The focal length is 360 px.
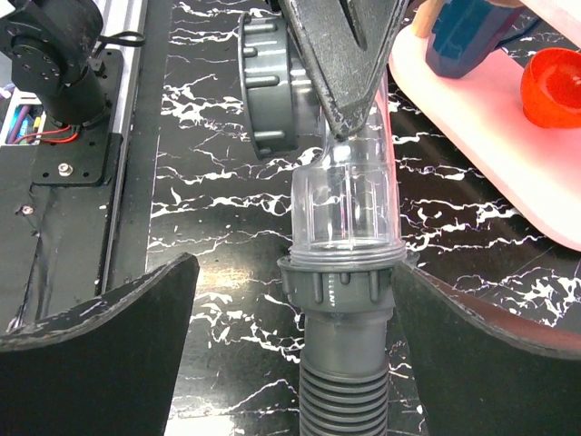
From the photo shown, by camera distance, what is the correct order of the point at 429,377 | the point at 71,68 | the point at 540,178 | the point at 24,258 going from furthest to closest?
the point at 540,178 → the point at 24,258 → the point at 71,68 → the point at 429,377

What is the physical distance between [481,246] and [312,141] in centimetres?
23.4

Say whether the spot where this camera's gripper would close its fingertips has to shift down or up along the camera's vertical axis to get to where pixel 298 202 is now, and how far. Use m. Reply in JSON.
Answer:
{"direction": "up", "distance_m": 0.029}

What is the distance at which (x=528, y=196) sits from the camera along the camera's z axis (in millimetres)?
411

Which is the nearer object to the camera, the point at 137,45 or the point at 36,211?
the point at 36,211

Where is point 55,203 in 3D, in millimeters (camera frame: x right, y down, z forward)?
(-248, -20, 366)

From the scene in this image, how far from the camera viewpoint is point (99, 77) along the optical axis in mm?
433

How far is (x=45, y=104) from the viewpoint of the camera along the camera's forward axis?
14.25 inches

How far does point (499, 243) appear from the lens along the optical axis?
1.351ft

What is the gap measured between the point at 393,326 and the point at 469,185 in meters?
0.209

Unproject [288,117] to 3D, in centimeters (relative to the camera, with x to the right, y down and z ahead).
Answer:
(-0.3, -4.5, 15.4)

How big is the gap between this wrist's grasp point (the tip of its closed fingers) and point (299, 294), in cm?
2.1

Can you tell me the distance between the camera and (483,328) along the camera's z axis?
0.259 feet

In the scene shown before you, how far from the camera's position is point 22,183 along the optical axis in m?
0.369

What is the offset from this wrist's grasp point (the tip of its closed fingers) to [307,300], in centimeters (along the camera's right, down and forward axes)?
(0.8, 1.6, 1.1)

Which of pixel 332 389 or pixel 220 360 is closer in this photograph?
pixel 332 389

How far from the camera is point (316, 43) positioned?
5.68 inches

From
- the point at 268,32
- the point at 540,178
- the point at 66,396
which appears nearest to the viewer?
the point at 66,396

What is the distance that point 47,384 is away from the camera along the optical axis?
63 mm

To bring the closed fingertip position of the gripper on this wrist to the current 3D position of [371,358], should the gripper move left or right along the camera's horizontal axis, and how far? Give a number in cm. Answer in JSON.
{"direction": "right", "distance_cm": 3.8}

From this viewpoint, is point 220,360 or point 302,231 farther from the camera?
point 220,360

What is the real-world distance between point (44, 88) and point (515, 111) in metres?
0.541

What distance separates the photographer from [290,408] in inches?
12.44

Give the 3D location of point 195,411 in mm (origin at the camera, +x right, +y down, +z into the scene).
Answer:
(-85, 165, 306)

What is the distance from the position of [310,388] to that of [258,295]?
18.9 centimetres

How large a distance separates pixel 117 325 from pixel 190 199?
312mm

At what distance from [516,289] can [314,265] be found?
33.9 cm
